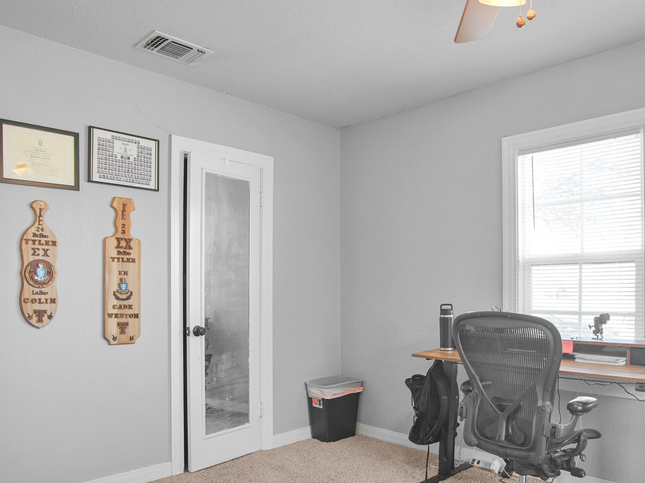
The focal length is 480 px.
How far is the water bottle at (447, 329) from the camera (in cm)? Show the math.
Edges: (446, 303), (446, 350)
Real size ≈ 28.7 cm
Size in the image = 350 − 303 = 47 px
Depth = focal length × real size / size in the image = 480 × 28.7 / 47 = 293.1 cm
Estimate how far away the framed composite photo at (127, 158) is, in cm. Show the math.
Edges: (88, 158), (159, 158)
Real size ≈ 40.8 cm
Size in the image = 159 − 88 = 71 px
Depth = focal length × real size / size in the image = 480 × 40.8 / 71 = 275.8 cm
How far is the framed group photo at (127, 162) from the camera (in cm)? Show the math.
Edges: (88, 158), (158, 158)
Real size ≈ 40.6 cm
Size in the image = 158 − 88 = 70 px
Depth = focal length × real size / size in the image = 480 × 40.6 / 70 = 278.4 cm
